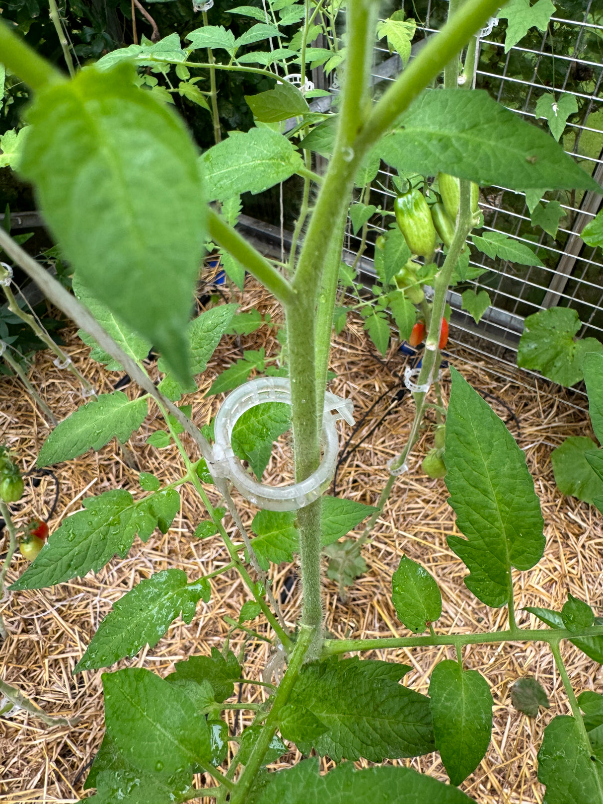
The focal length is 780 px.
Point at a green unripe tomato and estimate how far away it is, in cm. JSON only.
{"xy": [415, 223], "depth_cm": 56.6}
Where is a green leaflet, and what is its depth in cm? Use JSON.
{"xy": [123, 198], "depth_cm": 17.8}
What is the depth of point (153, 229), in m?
0.176
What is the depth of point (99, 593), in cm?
75.8
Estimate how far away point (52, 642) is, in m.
0.725
